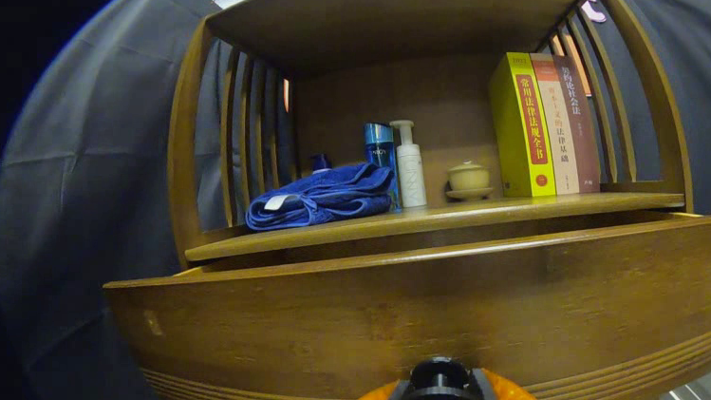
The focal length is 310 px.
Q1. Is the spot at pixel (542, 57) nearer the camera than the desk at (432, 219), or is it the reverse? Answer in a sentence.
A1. The closer one is the desk at (432, 219).

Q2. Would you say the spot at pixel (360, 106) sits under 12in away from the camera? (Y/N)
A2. N

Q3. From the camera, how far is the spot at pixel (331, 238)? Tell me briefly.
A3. 10.8in from the camera.

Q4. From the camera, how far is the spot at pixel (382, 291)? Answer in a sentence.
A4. The depth is 5.9in.

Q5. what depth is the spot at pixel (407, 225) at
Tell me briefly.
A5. Somewhere near 10.2in.

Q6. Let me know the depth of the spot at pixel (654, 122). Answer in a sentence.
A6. It's 8.9in away.

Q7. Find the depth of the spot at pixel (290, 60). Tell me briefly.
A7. Approximately 24.2in.

